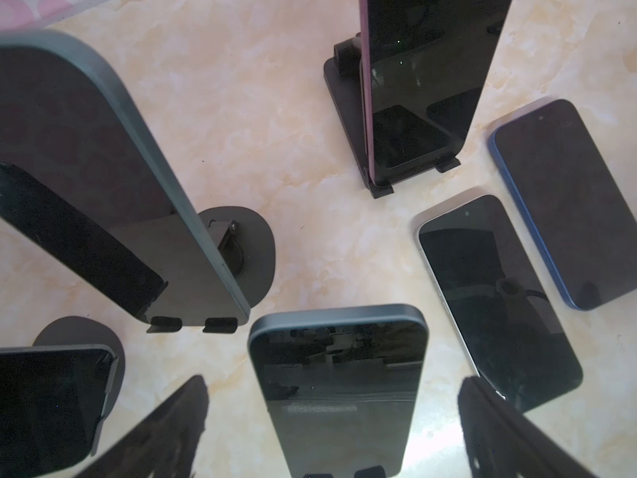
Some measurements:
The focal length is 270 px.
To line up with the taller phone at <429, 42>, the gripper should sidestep right.
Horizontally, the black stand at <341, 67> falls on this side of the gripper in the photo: right
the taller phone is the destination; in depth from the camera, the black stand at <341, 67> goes closer
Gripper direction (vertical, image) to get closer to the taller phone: up.
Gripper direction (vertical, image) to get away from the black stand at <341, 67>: down.
